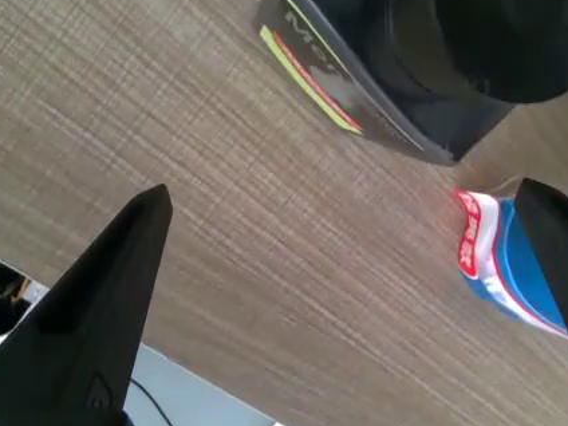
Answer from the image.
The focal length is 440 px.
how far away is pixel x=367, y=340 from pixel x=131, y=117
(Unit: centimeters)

Approximately 15.5 cm.

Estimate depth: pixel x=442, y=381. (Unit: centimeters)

Approximately 23.9 cm.

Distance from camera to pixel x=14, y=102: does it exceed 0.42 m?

No.

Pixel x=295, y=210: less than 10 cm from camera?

No.

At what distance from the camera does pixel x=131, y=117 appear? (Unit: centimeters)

Approximately 17.9 cm.

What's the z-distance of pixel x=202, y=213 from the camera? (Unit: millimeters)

Approximately 194 mm.

